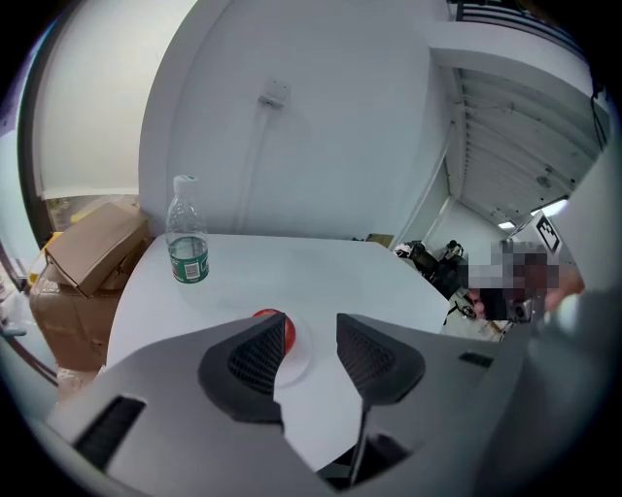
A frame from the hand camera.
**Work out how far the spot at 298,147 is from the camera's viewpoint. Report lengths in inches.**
Roughly 19.2in from the viewpoint.

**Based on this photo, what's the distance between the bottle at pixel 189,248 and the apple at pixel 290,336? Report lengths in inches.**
roughly 7.7in

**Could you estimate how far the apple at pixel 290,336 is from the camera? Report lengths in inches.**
Close to 7.6in.

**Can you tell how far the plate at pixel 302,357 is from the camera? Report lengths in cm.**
The camera is 22.4cm from the plate at pixel 302,357.

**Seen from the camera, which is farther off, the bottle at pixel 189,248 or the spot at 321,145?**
The spot at 321,145 is deeper.

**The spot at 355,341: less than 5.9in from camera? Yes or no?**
Yes

